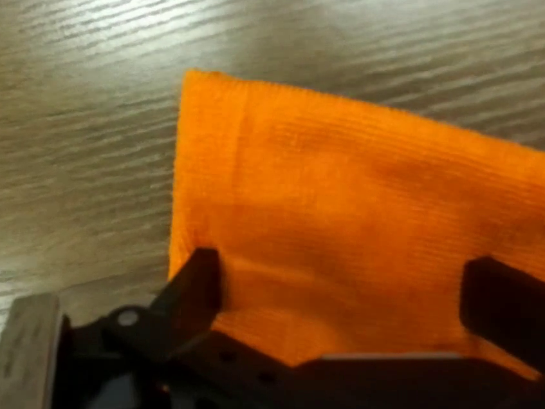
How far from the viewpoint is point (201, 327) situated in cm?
9.8

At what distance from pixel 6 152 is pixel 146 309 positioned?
93mm

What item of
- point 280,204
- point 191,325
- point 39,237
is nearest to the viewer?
point 191,325

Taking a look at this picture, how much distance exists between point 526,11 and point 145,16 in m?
0.121

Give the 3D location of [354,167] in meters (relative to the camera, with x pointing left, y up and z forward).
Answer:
(-0.025, 0.011, 0.145)

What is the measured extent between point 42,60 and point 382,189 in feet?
0.398

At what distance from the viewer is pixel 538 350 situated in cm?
9.2

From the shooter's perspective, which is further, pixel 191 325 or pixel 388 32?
pixel 388 32

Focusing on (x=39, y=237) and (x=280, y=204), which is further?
(x=39, y=237)

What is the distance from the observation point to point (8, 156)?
0.164 metres

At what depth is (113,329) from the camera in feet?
0.333

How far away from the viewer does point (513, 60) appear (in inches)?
5.93

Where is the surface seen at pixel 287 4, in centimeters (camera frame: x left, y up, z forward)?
(-0.5, 6.4, 15.2)

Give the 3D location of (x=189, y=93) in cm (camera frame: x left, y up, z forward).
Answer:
(2.6, 3.5, 14.6)

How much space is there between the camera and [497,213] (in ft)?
0.470

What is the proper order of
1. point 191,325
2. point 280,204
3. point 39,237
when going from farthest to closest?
point 39,237 > point 280,204 > point 191,325

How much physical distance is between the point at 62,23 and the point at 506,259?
16.2cm

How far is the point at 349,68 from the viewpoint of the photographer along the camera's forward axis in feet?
0.504

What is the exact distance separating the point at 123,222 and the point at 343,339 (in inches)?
3.37

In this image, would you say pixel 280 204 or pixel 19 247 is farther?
pixel 19 247

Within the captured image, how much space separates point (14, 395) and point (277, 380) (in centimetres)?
4.7

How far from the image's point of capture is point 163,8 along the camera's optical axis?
0.154 metres

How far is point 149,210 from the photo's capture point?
16.4cm
